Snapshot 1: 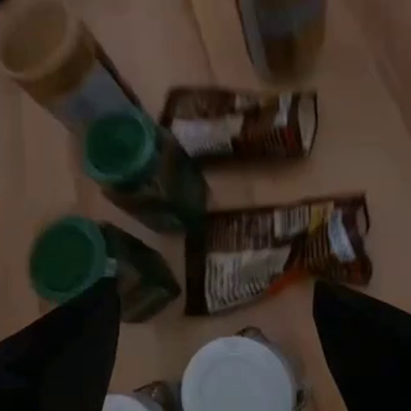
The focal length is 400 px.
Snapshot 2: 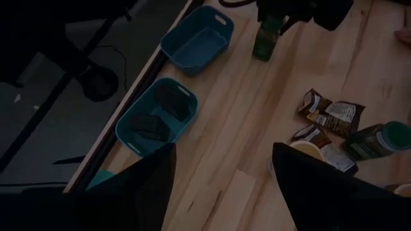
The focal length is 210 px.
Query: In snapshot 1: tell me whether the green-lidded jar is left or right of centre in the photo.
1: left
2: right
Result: 1
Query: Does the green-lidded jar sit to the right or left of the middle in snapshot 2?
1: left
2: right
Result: 2
